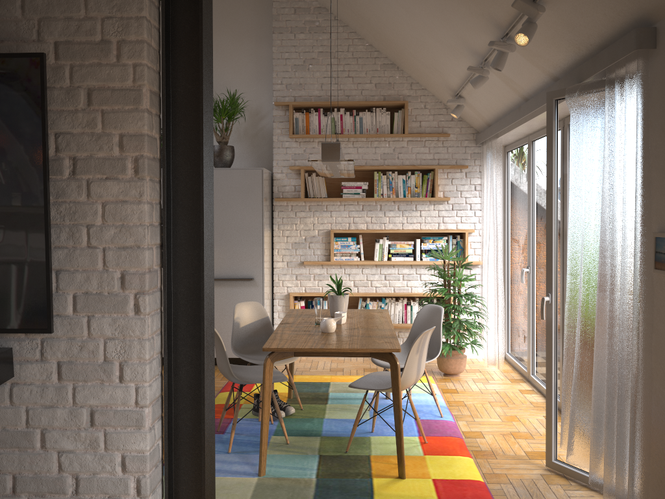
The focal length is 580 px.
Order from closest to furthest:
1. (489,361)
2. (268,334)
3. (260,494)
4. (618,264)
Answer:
(618,264), (260,494), (268,334), (489,361)

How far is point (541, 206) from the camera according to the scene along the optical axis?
4979 mm

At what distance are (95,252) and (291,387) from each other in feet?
10.5

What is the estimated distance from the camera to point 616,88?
2.89 m

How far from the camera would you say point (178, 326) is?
1950mm

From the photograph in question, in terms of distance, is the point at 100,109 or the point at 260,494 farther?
the point at 260,494

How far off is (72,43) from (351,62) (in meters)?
4.65

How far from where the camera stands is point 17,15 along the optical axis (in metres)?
1.80

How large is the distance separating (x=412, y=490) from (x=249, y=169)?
3520mm

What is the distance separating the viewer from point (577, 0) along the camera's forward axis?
2.87 metres

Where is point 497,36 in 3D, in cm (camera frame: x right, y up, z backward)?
(110, 126, -384)

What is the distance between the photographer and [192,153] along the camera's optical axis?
1.94 m

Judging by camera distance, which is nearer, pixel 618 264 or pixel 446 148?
pixel 618 264

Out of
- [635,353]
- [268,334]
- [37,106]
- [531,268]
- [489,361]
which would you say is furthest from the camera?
[489,361]

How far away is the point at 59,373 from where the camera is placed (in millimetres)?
1804

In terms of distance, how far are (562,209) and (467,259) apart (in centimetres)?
275

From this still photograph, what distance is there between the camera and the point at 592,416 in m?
3.02

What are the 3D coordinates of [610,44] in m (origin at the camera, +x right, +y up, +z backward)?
(1.45, 0.94, -2.99)

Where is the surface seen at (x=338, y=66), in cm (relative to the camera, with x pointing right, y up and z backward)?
(6, 170, -618)

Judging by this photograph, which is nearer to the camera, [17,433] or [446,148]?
[17,433]

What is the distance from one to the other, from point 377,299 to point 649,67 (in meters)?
4.09

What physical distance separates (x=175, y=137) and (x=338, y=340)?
1.95m

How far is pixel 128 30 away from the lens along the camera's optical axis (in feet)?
5.84
